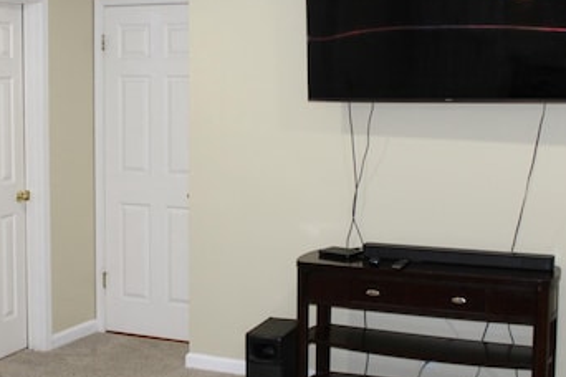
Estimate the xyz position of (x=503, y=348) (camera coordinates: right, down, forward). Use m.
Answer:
(0.99, 0.72, 4.62)

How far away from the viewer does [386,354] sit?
4545 mm

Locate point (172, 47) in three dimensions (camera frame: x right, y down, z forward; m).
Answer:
(-0.65, -0.83, 5.77)

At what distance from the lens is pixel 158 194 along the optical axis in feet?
19.3

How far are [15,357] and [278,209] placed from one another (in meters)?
1.72

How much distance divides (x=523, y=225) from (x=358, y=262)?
79cm

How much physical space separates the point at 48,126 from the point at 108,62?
0.61m

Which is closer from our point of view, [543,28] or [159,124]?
[543,28]

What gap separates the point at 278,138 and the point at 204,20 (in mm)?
746

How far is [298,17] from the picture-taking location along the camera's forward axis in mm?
5011

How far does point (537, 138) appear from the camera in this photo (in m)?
4.66

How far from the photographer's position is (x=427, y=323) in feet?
16.1

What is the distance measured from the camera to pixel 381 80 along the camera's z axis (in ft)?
15.5

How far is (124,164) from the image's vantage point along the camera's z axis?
5953mm

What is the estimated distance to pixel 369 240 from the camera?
16.4 ft

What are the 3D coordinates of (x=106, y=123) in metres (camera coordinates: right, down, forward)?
(-1.07, -0.40, 5.96)

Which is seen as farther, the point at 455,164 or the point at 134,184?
the point at 134,184

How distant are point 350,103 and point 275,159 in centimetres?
50

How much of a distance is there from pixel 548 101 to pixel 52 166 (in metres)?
2.75

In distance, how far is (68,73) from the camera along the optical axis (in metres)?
5.70

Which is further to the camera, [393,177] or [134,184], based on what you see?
[134,184]
